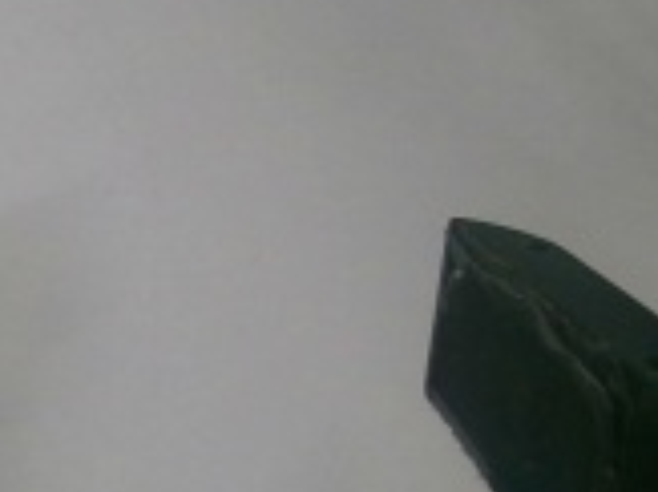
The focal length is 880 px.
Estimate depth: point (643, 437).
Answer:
About 8.1 cm from the camera.
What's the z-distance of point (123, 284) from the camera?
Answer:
Maybe 17.8 cm.
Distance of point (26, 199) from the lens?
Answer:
17.2 cm from the camera.
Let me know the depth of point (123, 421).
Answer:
The depth is 16.2 cm.
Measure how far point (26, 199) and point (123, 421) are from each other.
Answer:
That's roughly 5.0 cm.
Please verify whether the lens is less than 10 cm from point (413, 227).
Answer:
No.
